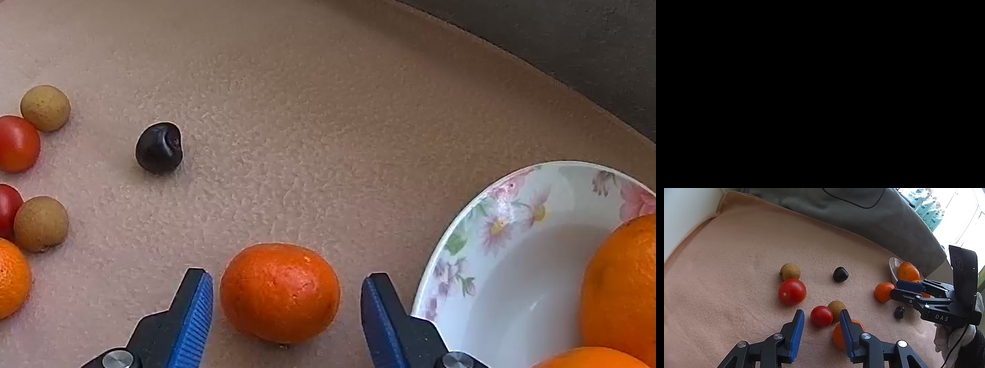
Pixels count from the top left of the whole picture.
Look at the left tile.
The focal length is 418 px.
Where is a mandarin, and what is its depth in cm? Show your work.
Pixel: (280, 292)
Edge pixels: (222, 274), (337, 311)
Size in pixels = √((337 − 222)² + (311 − 274)²) = 121 px
Actual size ≈ 4.1 cm
Distance from the camera = focal length × actual size / size in pixels = 418 × 4.1 / 121 = 14.2 cm
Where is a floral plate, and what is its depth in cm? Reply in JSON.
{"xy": [504, 264], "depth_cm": 14.8}
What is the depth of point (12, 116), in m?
0.192
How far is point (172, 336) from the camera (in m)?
0.087
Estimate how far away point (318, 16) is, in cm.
25.7
